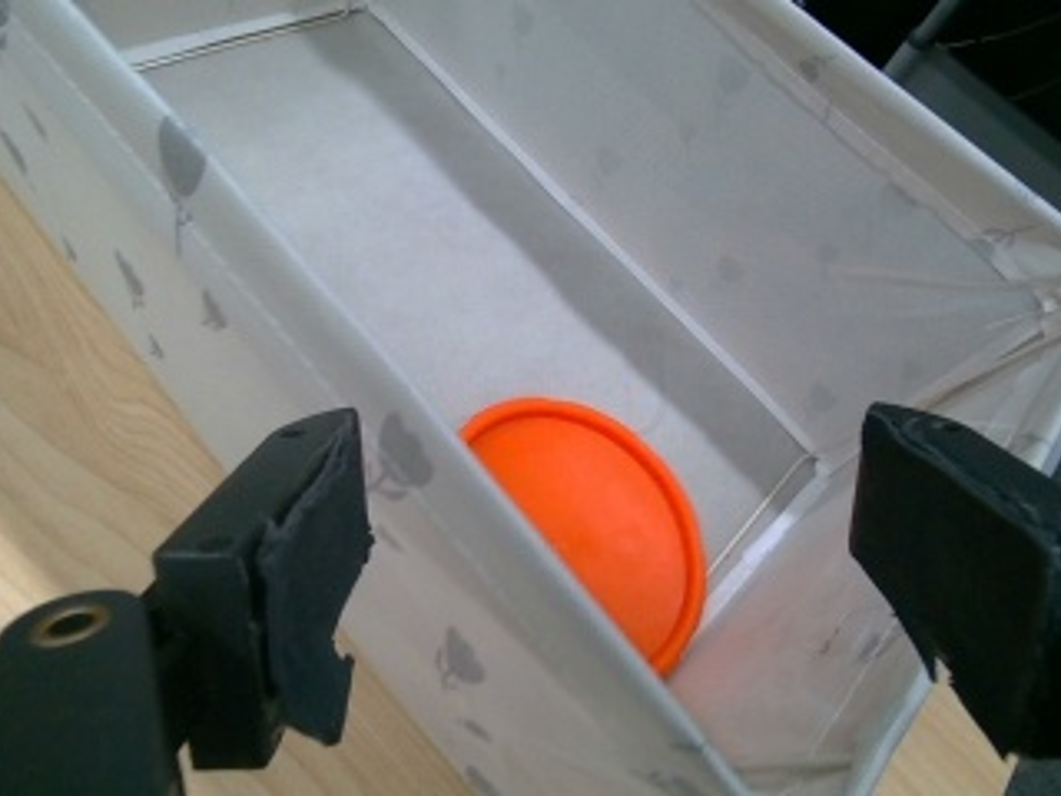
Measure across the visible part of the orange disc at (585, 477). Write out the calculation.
Real span ~ 14.2 cm
Edges: (519, 398), (702, 617)
Span in the image = sqrt((702 - 519)**2 + (617 - 398)**2) = 285 px
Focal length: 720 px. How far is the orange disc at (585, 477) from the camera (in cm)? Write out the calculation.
Depth = focal length * real span / span in the image = 720 * 14.2 / 285 = 35.9 cm
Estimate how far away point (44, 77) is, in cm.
20.7
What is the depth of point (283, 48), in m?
0.472
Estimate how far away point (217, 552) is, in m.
0.065
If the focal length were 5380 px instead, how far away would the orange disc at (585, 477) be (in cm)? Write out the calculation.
Depth = focal length * real span / span in the image = 5380 * 14.2 / 285 = 268.1 cm
